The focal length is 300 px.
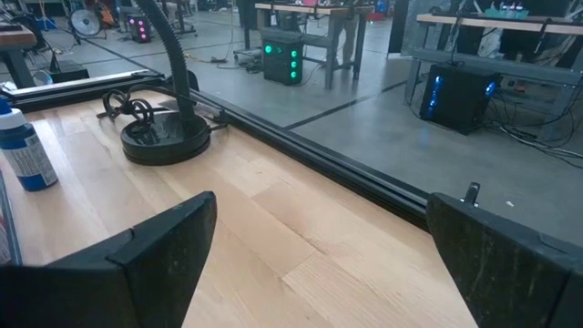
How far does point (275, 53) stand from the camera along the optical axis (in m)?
3.386

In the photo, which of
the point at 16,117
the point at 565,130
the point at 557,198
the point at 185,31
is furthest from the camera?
the point at 185,31

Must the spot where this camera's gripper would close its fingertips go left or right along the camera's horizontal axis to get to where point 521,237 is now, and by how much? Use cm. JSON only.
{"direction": "right", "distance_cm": 4.4}

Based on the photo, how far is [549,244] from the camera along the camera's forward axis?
66 mm

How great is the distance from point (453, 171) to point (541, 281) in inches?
81.39

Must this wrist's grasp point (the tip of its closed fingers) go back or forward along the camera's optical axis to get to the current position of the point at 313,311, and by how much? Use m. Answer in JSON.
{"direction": "forward", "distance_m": 0.123}

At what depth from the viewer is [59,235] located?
0.981 ft

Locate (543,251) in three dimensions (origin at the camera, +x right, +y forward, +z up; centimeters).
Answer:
(5.4, 6.3, -1.9)

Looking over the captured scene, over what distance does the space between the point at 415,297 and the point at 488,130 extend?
268.0cm

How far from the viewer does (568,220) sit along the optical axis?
1.495m

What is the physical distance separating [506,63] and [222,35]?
3.920m

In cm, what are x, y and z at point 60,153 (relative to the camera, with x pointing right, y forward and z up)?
(-35.2, 44.6, 1.8)

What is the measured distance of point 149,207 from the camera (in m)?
0.339

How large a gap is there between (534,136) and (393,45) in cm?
219.5

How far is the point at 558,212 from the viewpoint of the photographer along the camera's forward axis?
1550mm

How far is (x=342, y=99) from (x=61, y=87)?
261.8 centimetres

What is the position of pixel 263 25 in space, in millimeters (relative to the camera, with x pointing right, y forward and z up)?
(-353, 3789, 1790)

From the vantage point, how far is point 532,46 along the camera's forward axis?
1.999 m

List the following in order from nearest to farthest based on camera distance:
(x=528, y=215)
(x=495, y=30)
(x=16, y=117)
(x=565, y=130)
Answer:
1. (x=16, y=117)
2. (x=528, y=215)
3. (x=495, y=30)
4. (x=565, y=130)

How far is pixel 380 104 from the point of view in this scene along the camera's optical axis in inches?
113.73

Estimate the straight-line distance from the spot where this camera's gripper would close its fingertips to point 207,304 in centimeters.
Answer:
17.5

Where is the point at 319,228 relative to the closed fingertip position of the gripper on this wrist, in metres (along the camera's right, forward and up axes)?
(0.019, 0.206, -0.049)

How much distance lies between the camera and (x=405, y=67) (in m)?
4.010

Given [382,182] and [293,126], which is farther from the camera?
[293,126]

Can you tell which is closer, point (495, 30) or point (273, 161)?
point (273, 161)

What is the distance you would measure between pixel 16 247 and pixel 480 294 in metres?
0.379

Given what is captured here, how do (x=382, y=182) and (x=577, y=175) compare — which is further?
(x=577, y=175)
